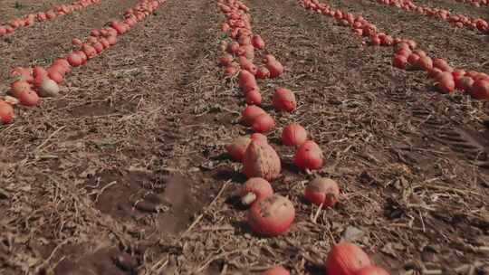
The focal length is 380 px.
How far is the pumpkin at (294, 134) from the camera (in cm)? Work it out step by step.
Edges: (281, 134), (307, 134)
Physical size ≈ 31.8 cm
Size in the image = 307 - 281 = 26 px
Distance = focal length × physical size / size in the image = 380 × 31.8 / 26 = 464.8 cm
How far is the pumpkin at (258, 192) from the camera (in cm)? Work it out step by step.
Edges: (240, 200), (270, 184)
Physical size ≈ 31.6 cm
Size in the image = √((270 - 240)² + (200 - 184)²) = 34 px
Distance = focal length × physical size / size in the image = 380 × 31.6 / 34 = 353.2 cm
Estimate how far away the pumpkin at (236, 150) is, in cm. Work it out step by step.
Edges: (247, 135), (236, 160)
Physical size ≈ 30.5 cm
Size in the image = √((247 - 236)² + (160 - 135)²) = 27 px
Distance = focal length × physical size / size in the image = 380 × 30.5 / 27 = 429.3 cm
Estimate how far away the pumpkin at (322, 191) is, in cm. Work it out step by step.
Edges: (304, 191), (339, 191)
Physical size ≈ 32.8 cm
Size in the image = 339 - 304 = 35 px
Distance = focal length × physical size / size in the image = 380 × 32.8 / 35 = 356.1 cm
